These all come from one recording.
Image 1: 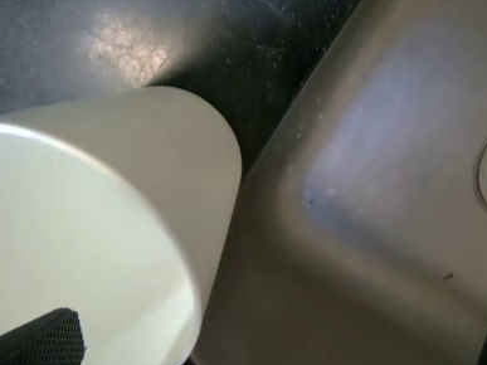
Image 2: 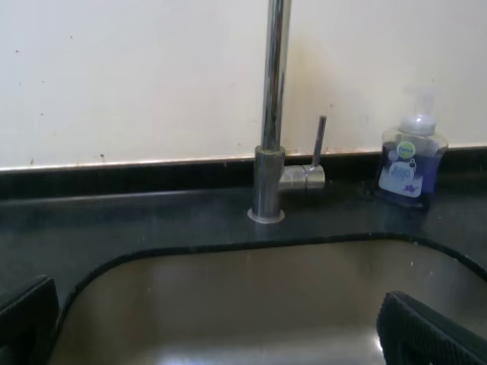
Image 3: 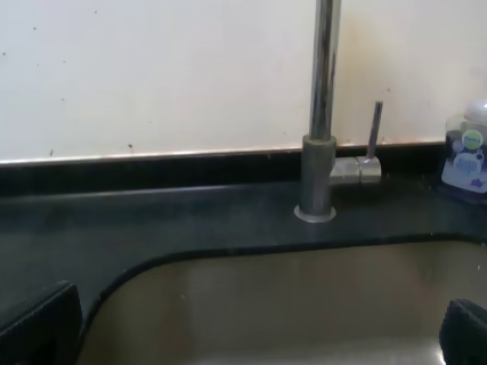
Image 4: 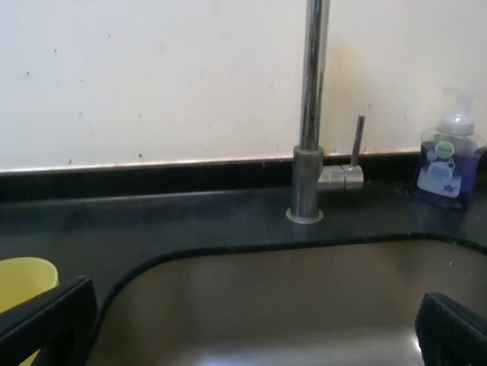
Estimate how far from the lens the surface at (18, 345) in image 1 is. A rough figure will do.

about 0.08 m

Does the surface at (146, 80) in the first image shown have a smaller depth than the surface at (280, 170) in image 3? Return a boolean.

true

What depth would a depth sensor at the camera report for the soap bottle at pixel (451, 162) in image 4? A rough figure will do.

about 0.41 m

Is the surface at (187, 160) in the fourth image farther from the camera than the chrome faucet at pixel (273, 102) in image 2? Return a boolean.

true

